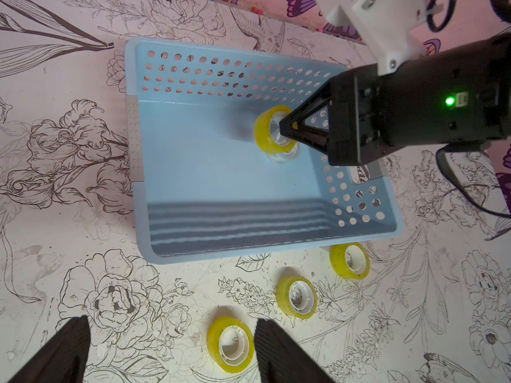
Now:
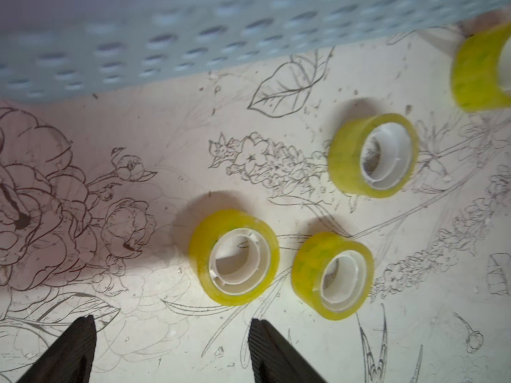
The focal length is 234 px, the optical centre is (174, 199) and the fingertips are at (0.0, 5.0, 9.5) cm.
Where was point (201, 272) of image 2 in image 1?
[214, 349]
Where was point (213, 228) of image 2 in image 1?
[220, 324]
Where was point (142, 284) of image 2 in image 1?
[181, 356]
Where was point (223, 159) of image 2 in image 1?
[225, 289]
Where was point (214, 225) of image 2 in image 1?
[221, 323]
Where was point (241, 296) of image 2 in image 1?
[235, 367]
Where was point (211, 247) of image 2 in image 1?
[219, 334]
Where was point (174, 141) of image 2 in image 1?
[202, 278]
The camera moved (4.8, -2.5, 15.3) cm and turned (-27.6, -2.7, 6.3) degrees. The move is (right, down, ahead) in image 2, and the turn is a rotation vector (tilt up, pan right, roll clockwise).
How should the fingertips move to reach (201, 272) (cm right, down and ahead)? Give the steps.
Match in image 1: (214, 349)
Lens distortion: small, but non-square pixels can throw off triangulation
Estimated depth ≈ 12.2 cm
Right of the camera ≈ 1.4 cm
Down from the camera ≈ 3.6 cm
Offset = (right, down, depth) − fingertips = (1.4, 3.6, 12.2) − (0.0, 5.0, 9.5) = (1.4, -1.4, 2.7) cm
Between the fingers? no
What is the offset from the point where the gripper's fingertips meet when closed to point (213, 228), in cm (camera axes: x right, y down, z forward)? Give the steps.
Match in image 1: (220, 324)
Lens distortion: small, but non-square pixels can throw off triangulation
Estimated depth ≈ 12.3 cm
Right of the camera = (x − centre x) × depth ÷ focal length = (213 − 174) × 12.3 ÷ 234 = 2.1 cm
Down from the camera = (y − centre y) × depth ÷ focal length = (228 − 199) × 12.3 ÷ 234 = 1.5 cm
Offset = (right, down, depth) − fingertips = (2.1, 1.5, 12.3) − (0.0, 5.0, 9.5) = (2.1, -3.5, 2.8) cm
Between the fingers? no
